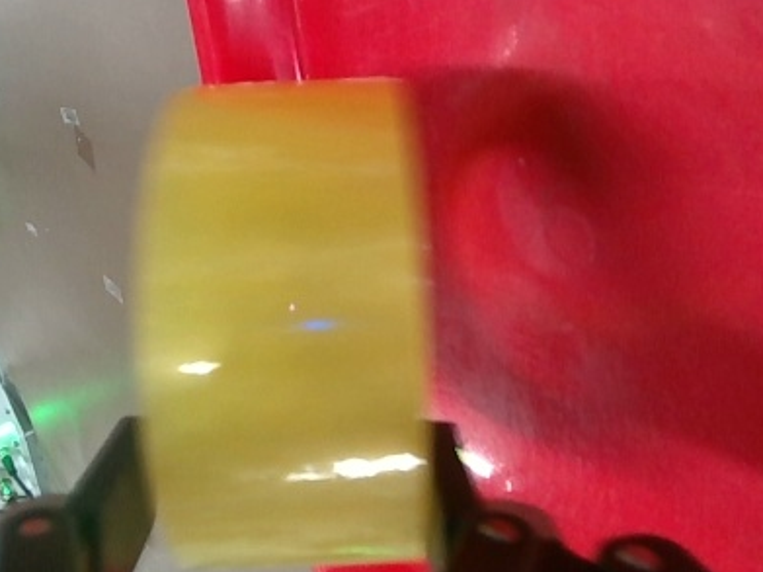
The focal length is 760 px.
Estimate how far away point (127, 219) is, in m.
0.475
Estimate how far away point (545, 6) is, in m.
0.178
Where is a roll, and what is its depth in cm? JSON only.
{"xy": [280, 336], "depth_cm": 12.7}
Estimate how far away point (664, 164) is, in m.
0.166
